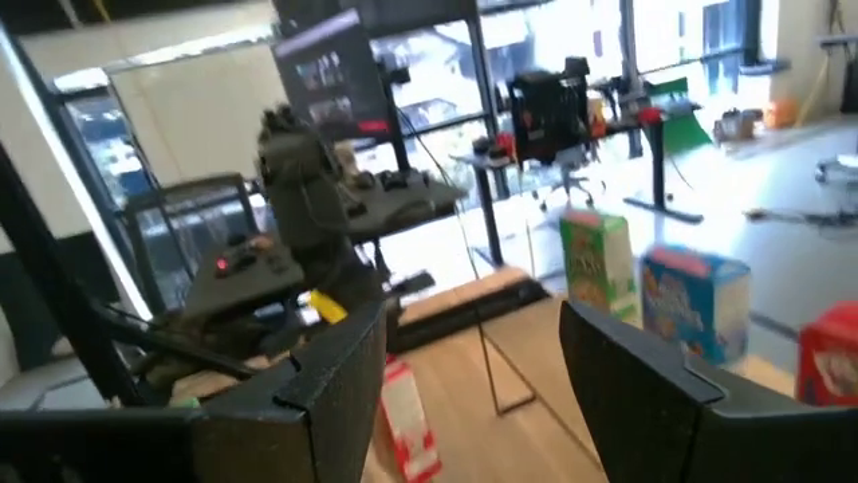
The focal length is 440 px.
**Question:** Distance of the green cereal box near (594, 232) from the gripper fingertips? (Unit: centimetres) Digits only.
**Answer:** 39.9

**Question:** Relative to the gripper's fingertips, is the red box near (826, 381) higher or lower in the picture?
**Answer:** Lower.

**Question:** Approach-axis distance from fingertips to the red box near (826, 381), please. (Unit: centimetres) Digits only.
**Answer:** 12.0

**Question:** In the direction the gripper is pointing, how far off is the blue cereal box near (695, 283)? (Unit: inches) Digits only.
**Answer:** 8.4

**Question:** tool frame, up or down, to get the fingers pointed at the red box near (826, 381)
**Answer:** down

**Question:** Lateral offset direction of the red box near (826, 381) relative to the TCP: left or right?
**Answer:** right

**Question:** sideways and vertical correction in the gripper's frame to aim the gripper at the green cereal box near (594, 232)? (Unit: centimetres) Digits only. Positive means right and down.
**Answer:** 15.9, 10.1

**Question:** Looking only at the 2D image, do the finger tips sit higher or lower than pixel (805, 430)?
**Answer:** Higher.

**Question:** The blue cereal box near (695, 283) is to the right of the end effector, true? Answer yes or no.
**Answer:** Yes.

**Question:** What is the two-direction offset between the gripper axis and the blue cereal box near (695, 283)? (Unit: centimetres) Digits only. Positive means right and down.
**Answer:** 19.2, 9.5

